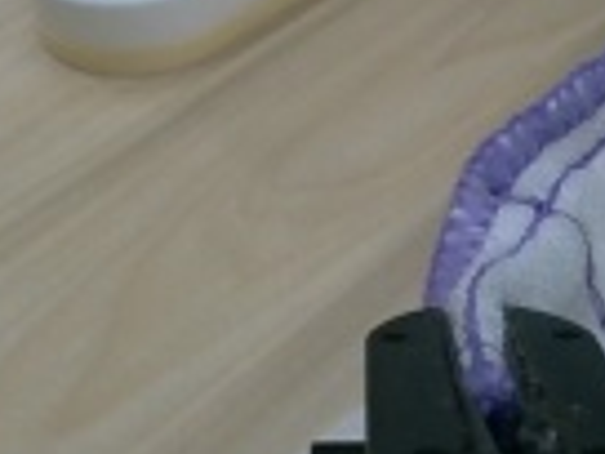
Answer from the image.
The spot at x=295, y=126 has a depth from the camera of 10.9 inches.
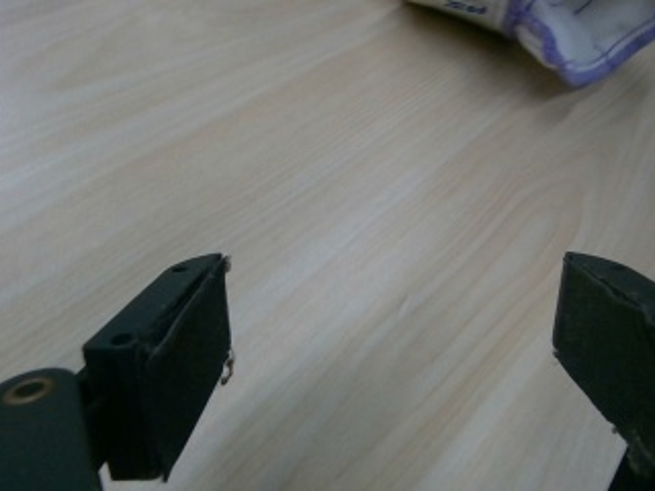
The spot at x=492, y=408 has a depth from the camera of 5.2 inches.
